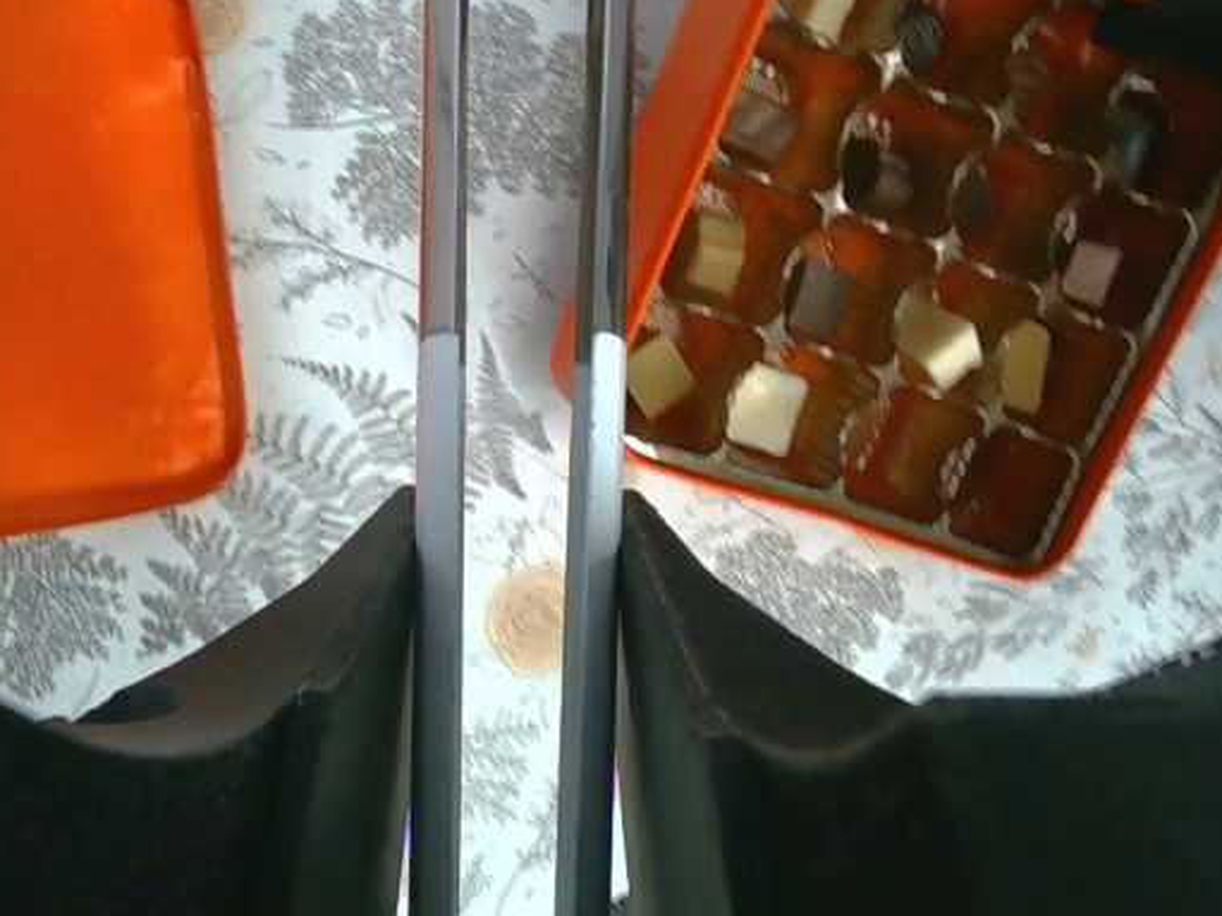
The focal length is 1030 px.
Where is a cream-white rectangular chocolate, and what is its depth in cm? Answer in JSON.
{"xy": [766, 398], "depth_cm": 34.6}
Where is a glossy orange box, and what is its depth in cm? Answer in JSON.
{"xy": [964, 474], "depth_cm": 35.8}
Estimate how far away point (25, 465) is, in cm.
33.1
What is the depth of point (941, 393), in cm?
34.9
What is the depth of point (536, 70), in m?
0.363
